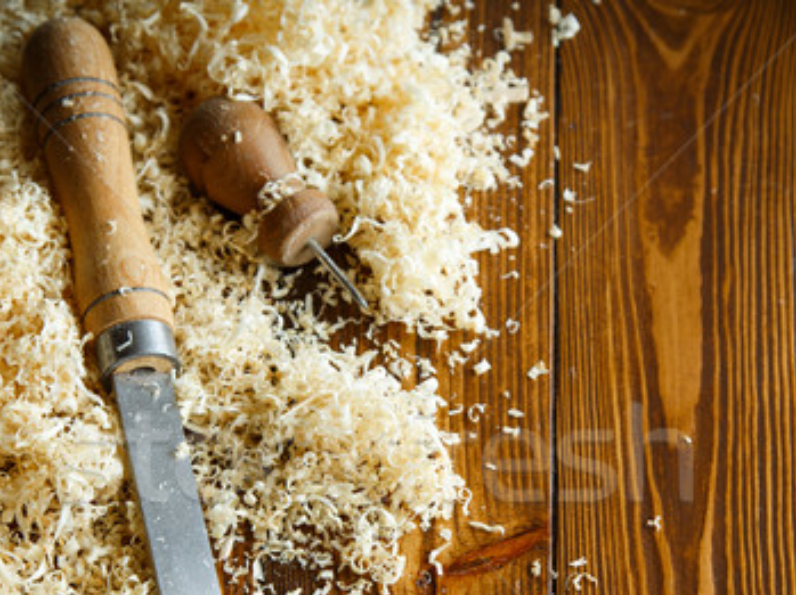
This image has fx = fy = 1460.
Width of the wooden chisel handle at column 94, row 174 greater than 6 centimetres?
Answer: Nope
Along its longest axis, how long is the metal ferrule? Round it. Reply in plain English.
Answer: It's 3 centimetres long.
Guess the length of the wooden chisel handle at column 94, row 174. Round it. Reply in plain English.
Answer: I'd guess 11 centimetres.
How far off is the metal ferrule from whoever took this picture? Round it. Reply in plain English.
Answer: Approximately 49 centimetres.
